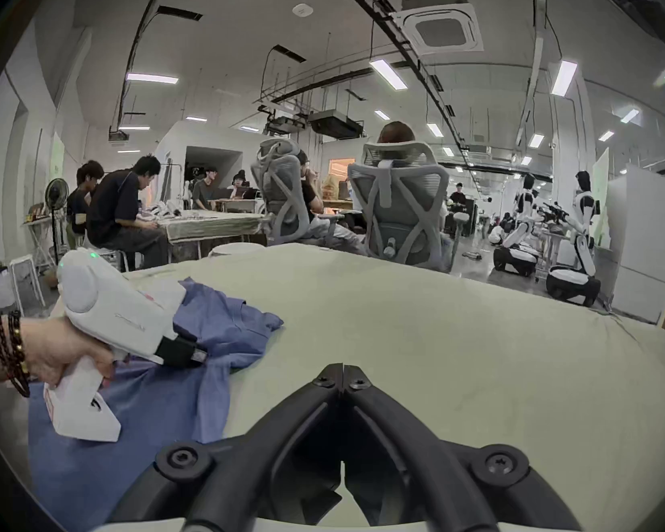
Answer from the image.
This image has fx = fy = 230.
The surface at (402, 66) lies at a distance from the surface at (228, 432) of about 5131 mm.
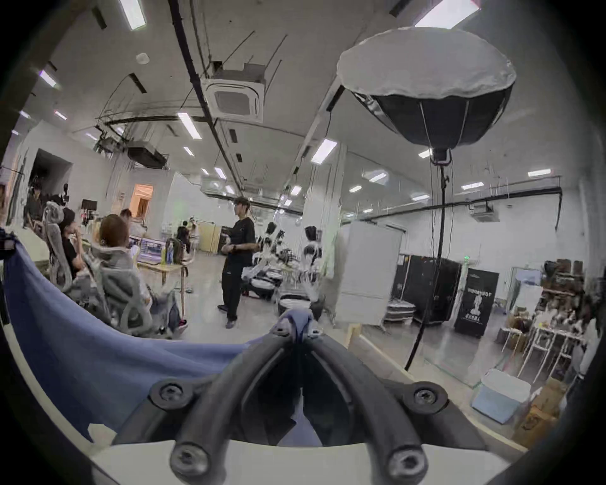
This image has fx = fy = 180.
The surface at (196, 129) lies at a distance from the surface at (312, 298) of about 4453 mm.
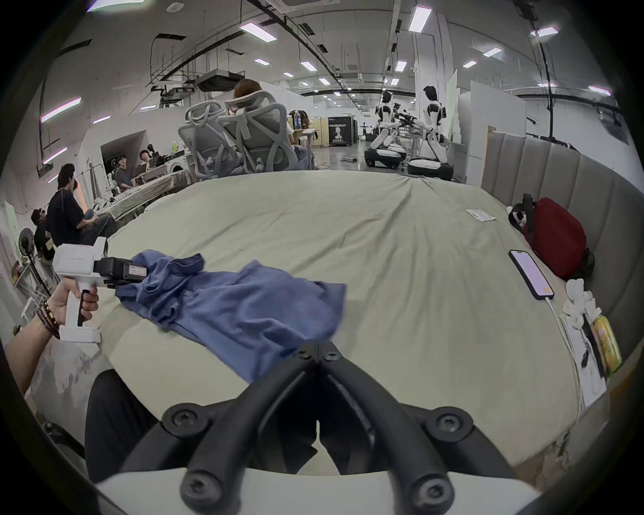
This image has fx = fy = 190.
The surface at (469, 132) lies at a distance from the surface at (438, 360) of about 3319 mm.
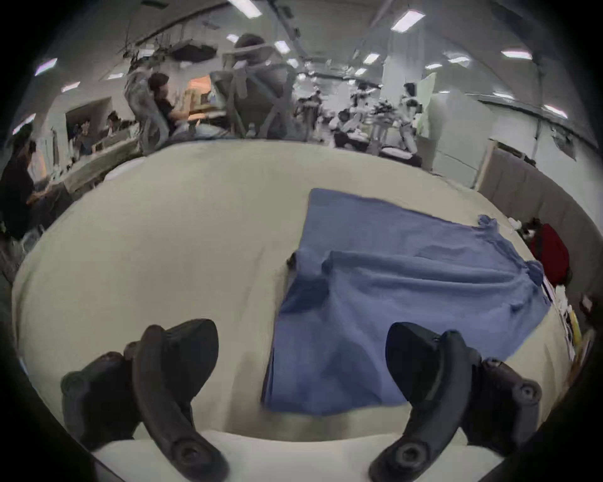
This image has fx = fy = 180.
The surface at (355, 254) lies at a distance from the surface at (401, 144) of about 3320 mm.
